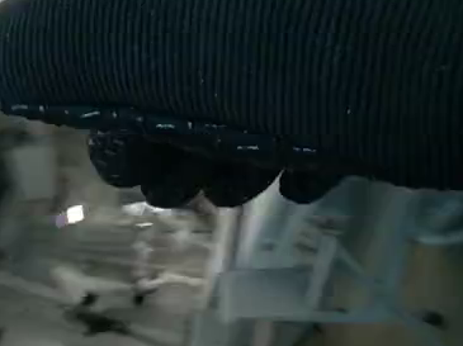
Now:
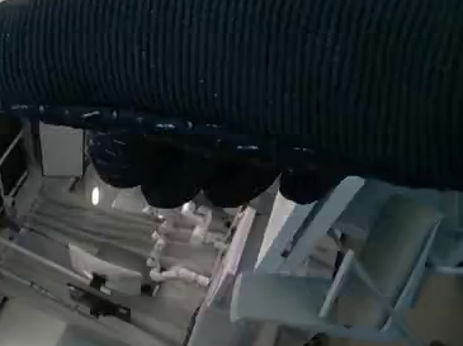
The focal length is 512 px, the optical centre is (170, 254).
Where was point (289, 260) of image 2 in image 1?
[276, 252]
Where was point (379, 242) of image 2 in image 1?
[360, 223]
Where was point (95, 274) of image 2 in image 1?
[86, 292]
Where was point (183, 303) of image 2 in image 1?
[178, 308]
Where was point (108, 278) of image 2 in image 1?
[99, 294]
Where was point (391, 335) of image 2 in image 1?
[385, 314]
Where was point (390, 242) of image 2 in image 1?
[370, 222]
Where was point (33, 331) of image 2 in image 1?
out of view
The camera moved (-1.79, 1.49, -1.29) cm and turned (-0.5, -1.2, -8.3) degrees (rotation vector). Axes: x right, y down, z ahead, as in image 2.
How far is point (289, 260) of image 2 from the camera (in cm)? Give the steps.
Match in image 1: (276, 252)
Lens distortion: small
Without the rotation = (276, 252) rotated by (0.5, 1.2, 8.3) degrees = (287, 264)
Parallax in y = 264 − 260 = 4 px, too small to triangulate
Estimated depth ≈ 171.8 cm
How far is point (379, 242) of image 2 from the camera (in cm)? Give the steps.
Match in image 1: (360, 223)
Lens distortion: small
Without the rotation = (360, 223) rotated by (0.5, 1.2, 8.3) degrees = (375, 247)
Parallax in y = 247 − 242 = 5 px, too small to triangulate
Estimated depth ≈ 150.6 cm
